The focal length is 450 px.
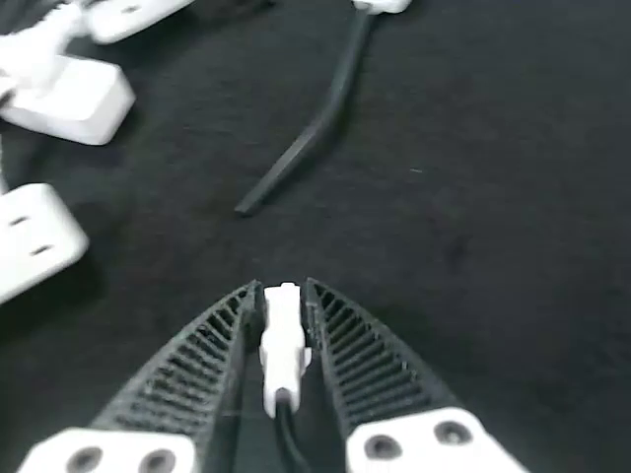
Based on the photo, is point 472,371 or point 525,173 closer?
point 472,371

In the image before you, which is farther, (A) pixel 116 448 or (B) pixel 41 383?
(B) pixel 41 383

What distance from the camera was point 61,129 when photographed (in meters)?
0.18

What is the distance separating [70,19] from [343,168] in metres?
0.12

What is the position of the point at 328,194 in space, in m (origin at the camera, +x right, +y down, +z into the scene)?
(0.008, -0.014, 0.182)

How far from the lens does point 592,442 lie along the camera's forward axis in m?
0.15

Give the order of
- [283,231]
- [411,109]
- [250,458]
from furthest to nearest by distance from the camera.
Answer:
[411,109] → [283,231] → [250,458]

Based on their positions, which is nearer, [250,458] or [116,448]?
[116,448]

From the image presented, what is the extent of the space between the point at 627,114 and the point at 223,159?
182 mm

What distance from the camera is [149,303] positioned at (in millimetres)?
163

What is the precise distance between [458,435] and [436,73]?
0.17 m

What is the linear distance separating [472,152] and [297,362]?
0.13 meters

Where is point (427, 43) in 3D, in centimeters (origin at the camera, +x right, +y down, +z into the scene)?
(5.6, -8.9, 21.5)

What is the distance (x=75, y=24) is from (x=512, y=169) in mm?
190

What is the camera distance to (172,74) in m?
0.20

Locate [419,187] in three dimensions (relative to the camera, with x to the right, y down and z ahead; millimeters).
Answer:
(45, -17, 184)

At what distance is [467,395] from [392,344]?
2.87 inches

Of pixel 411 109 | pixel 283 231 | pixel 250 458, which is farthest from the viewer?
pixel 411 109

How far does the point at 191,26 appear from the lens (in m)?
0.21

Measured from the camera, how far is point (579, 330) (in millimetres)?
163

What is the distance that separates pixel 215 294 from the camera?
165mm

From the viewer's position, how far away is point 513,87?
0.677ft

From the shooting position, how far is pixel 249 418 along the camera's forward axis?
14.7cm
